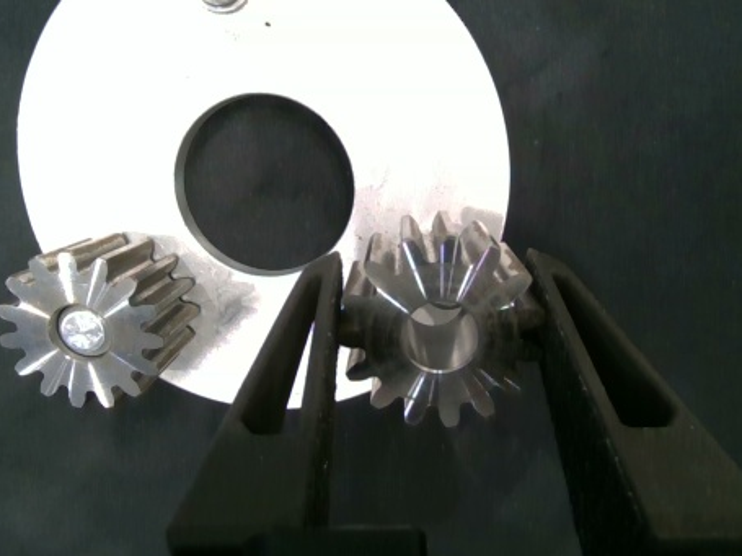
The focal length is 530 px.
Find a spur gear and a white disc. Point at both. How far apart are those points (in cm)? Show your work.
Spur gear: at (98, 315), depth ≈ 12.9 cm
White disc: at (142, 64), depth ≈ 13.9 cm
Gap across the image ≈ 6.6 cm
Depth gap = 13.9 − 12.9 = 1.0 cm
Straight-line distance = √(gap across the image² + depth gap²) = √(6.6² + 1.0²) = 6.7 cm
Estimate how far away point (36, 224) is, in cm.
15.0
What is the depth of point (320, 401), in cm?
8.1
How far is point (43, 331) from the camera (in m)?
0.129
